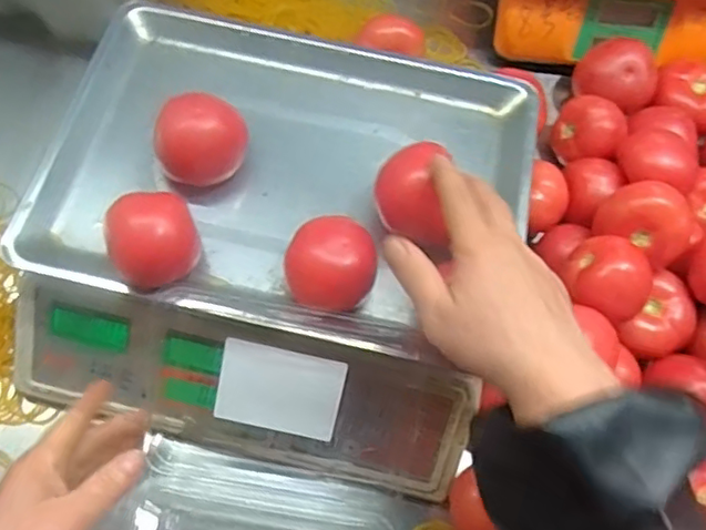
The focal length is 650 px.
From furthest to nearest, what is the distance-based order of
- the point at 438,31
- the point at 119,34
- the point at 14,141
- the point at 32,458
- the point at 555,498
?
the point at 438,31, the point at 14,141, the point at 119,34, the point at 32,458, the point at 555,498

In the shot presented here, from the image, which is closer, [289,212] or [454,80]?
[289,212]

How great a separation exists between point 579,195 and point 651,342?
0.424 feet

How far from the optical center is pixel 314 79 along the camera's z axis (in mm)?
509

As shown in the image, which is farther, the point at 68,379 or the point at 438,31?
the point at 438,31

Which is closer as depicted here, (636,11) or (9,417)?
(9,417)

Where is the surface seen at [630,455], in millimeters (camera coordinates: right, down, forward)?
(117, 80, 280)

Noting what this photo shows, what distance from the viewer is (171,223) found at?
397mm

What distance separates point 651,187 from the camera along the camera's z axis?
49.1 cm

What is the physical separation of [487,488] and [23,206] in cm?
33.7

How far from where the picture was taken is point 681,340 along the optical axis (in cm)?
50.8

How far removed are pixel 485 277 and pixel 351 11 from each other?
407 millimetres

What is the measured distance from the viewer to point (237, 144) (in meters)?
0.451

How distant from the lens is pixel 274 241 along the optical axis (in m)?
0.448

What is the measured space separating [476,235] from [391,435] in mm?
174

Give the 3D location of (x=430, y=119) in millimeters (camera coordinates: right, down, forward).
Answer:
(59, -112, 505)

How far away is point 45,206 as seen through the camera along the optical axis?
1.419 feet

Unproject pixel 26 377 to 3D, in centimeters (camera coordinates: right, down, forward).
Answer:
(-23.8, 8.2, 46.5)

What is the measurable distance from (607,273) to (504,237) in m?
0.144

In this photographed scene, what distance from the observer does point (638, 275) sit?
1.540 feet

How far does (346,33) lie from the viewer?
61.9 centimetres

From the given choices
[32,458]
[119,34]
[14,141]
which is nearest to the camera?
[32,458]

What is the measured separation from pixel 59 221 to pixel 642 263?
0.410 meters
